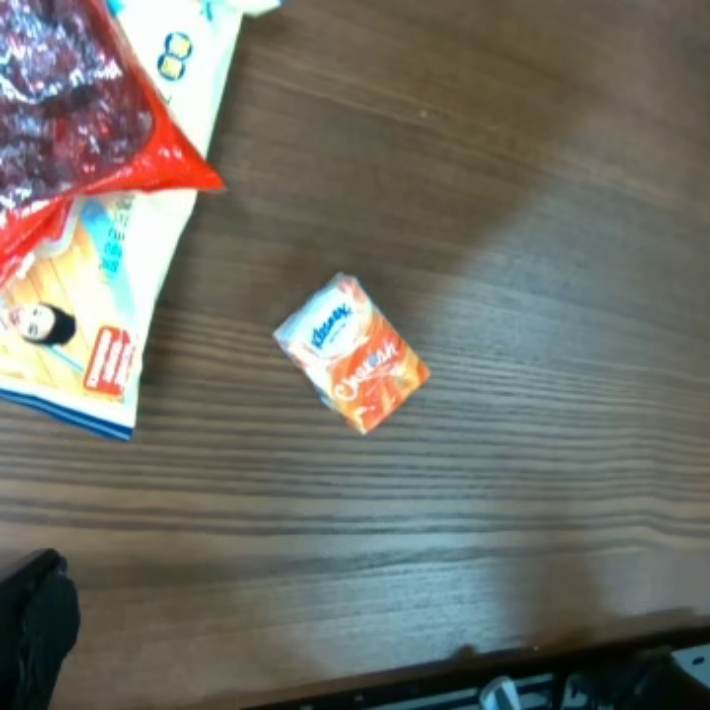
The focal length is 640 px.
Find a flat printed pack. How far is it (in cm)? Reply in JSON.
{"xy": [0, 314], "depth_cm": 24.3}
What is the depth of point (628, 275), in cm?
45.0
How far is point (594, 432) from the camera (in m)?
0.463
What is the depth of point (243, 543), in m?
0.356
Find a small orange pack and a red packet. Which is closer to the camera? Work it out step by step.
Small orange pack: at (354, 354), depth ≈ 33.1 cm
Red packet: at (10, 119), depth ≈ 22.4 cm
Depths: 22.4 < 33.1
Closer to the camera: red packet
